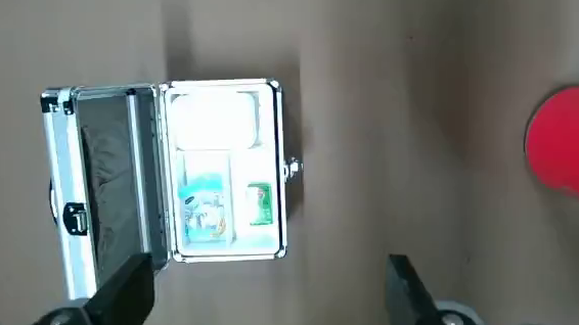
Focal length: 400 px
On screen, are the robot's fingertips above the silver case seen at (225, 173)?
no
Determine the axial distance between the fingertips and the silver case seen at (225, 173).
16 in
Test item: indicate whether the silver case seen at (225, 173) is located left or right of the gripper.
left
